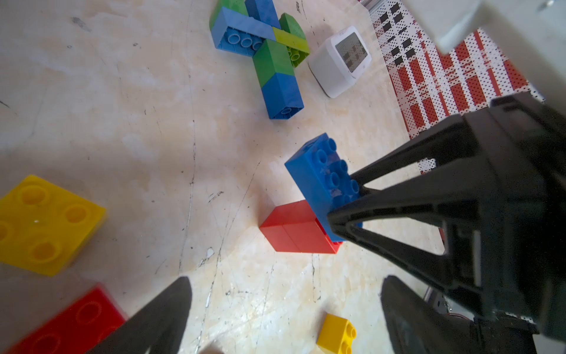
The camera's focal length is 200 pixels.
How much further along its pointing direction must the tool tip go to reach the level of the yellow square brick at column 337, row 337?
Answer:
1.9 inches or so.
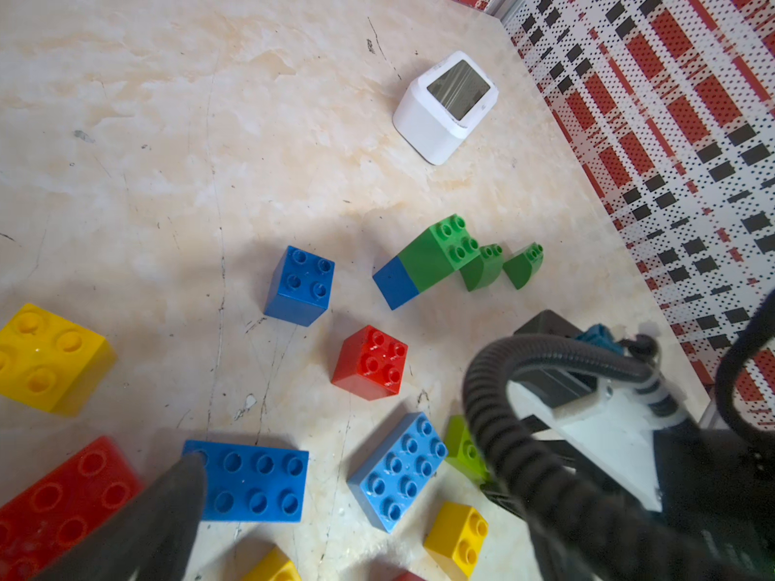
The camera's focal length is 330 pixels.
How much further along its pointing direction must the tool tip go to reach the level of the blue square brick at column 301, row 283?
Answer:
4.3 inches or so.
